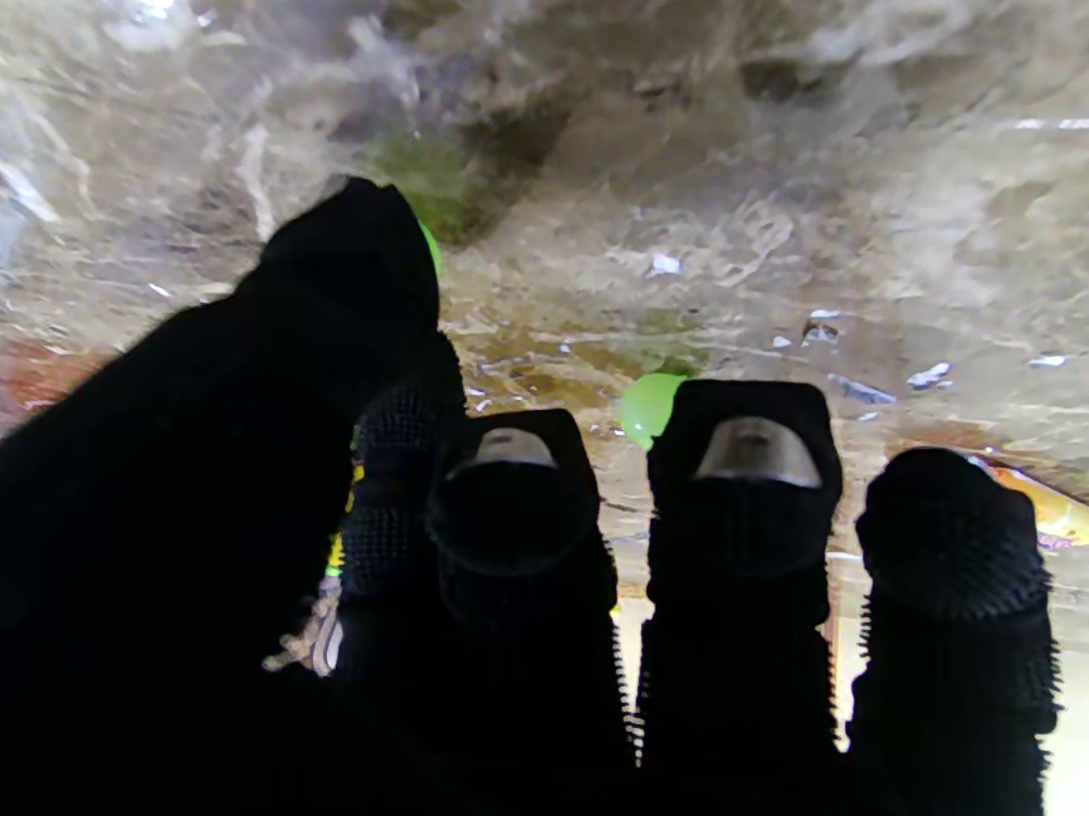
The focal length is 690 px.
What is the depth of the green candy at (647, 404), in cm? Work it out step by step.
Real size ~ 1.7 cm
Opposite edges: (631, 439), (662, 373)
Size in the image = sqrt((662 - 631)**2 + (439 - 373)**2) = 73 px
Distance = focal length * real size / size in the image = 690 * 1.7 / 73 = 16.1 cm
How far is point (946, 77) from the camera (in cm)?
7.4
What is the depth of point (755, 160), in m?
0.091
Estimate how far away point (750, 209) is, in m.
0.101
